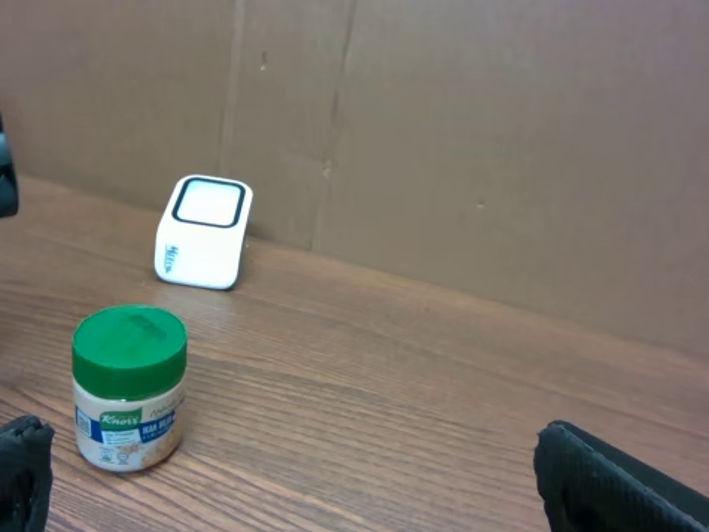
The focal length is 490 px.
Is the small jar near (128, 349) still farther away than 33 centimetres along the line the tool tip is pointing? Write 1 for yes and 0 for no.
0
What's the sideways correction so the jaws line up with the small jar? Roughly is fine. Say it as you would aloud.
left: ten centimetres
